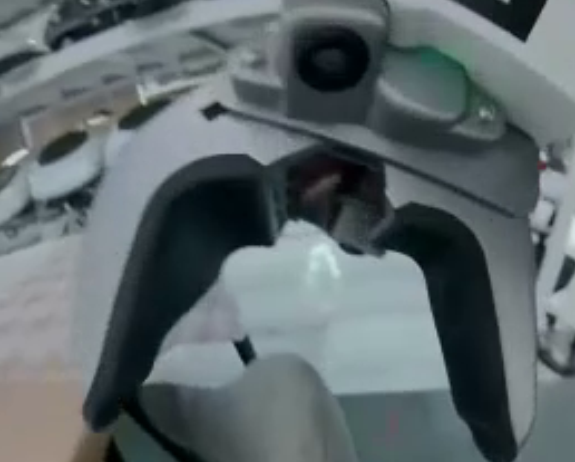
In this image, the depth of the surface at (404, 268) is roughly 121 cm.
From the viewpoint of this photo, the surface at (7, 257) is 69 cm away.
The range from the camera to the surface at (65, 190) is 95 cm.
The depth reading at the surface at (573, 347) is 147 cm.
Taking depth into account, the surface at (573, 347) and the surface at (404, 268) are 128 cm apart.
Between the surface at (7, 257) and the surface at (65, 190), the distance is 31 cm.
